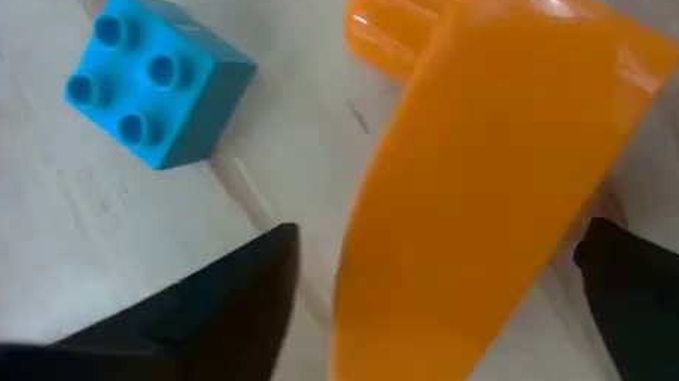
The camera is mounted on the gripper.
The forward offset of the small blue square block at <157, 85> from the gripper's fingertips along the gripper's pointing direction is 1.2 cm.
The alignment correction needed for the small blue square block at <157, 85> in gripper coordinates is 6.4 cm left and 3.3 cm up.
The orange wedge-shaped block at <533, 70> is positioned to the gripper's right.
